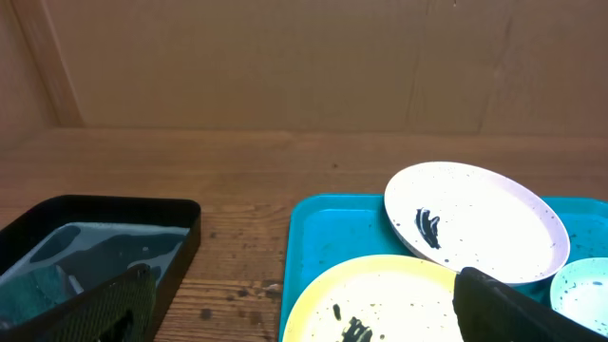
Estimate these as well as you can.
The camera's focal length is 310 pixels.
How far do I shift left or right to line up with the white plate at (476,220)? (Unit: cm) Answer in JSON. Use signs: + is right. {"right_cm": 20.2}
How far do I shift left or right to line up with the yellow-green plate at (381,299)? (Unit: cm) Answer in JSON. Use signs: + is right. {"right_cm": 6.8}
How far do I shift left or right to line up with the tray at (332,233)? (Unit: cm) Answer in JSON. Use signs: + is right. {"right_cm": 3.1}
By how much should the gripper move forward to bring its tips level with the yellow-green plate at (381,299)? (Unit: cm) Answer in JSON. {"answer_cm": 12.4}
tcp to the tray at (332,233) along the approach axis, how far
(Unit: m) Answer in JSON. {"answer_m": 0.216}
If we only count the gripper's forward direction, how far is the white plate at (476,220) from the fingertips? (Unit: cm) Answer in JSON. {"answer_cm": 22.9}
